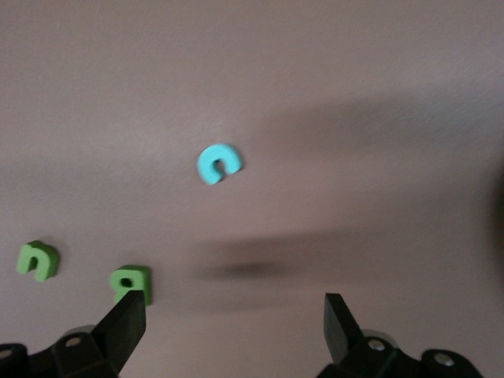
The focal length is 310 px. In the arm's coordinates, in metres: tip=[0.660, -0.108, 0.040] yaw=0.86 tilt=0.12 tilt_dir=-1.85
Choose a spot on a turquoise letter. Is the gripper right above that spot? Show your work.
Turquoise letter: at (219, 163)
Spot straight below the gripper: (246, 274)
Gap right in the image ≈ -0.016 m
Gap up in the image ≈ 0.076 m
Image right, in the arm's axes = (cos(yaw), sin(yaw)) = (cos(0.86), sin(0.86)) = (0.652, 0.758)
Image up, in the arm's axes = (-sin(yaw), cos(yaw)) = (-0.758, 0.652)
Move = gap right × image right + gap up × image up = -0.016 × (0.652, 0.758) + 0.076 × (-0.758, 0.652) = (-0.068, 0.037) m
New position = tip + move = (0.660, -0.108) + (-0.068, 0.037) = (0.592, -0.071) m
Distance to move = √((-0.068)² + 0.037²) = 0.077 m
Lined up (within 0.02 m)? 0.077 ≥ 0.02, so no
